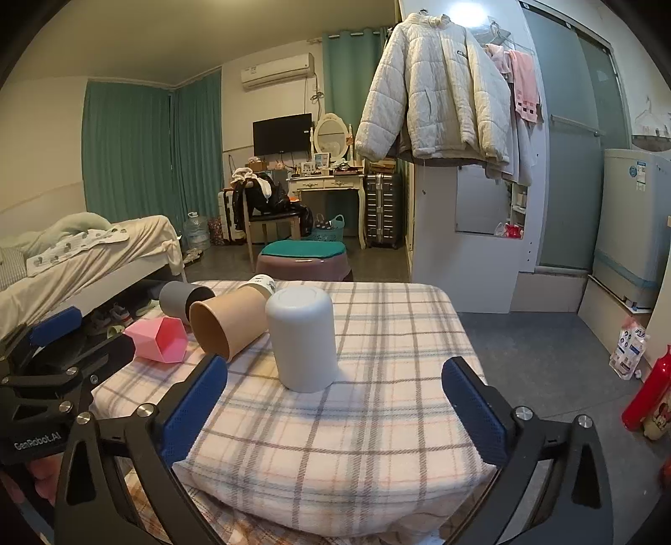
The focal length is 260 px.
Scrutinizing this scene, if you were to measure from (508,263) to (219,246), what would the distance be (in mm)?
2858

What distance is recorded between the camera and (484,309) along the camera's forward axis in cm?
126.8

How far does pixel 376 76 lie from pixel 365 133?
0.283m

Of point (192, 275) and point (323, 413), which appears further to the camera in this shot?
point (192, 275)

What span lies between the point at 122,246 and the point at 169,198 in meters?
2.382

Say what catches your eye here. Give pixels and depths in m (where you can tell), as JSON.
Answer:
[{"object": "plaid table", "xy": [357, 419], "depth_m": 0.222}, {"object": "red bottle", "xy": [648, 398]}]

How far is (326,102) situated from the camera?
90.24 inches

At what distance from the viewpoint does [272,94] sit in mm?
2363

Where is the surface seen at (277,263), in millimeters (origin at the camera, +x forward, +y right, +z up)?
(847, -194, 58)

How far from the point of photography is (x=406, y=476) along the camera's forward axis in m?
0.159

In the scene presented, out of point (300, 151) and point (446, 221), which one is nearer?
point (446, 221)

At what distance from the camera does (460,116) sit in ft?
2.517

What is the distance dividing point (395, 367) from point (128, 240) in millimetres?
1659

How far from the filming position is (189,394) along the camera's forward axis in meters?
0.073

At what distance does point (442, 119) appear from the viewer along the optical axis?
2.685 ft

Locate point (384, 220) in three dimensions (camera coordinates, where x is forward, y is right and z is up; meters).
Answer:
(2.301, 0.451, 0.556)

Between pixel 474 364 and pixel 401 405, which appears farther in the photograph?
pixel 474 364

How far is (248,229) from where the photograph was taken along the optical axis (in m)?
1.872
